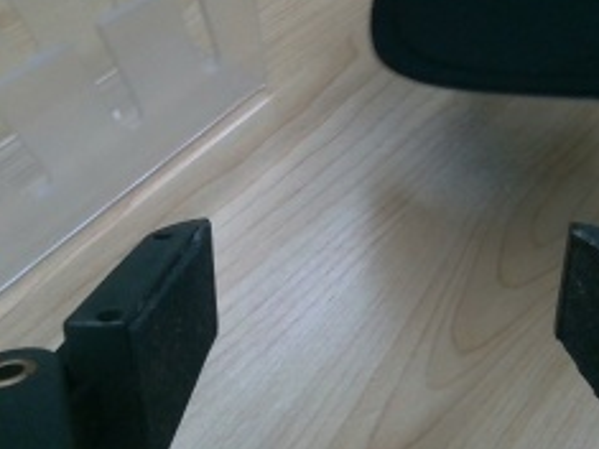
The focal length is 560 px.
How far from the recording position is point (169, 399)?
8.0cm

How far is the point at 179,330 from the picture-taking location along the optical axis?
0.279 ft

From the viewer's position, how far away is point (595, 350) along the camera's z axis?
0.095 m

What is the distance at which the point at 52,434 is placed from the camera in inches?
2.22

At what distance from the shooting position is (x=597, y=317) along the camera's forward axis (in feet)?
0.305

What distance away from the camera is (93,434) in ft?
0.234

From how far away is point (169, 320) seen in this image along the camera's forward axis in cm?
8.0

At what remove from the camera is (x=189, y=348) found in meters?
0.089

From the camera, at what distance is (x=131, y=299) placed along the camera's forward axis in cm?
7.4

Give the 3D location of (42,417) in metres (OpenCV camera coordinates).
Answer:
(-0.026, 0.020, 0.059)
